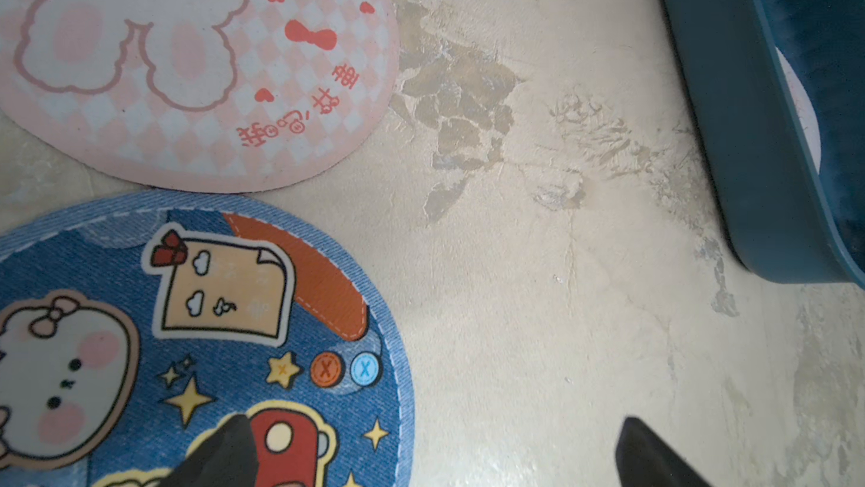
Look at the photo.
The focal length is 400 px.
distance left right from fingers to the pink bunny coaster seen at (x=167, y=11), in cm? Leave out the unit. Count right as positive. -12.0
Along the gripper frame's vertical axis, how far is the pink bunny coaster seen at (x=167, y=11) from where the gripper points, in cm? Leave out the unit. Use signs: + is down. -8.4
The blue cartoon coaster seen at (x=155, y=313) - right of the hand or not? Nope
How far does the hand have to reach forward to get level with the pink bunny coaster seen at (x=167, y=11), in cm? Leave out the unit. 12.6
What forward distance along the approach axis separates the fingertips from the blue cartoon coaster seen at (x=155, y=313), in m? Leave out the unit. 0.052
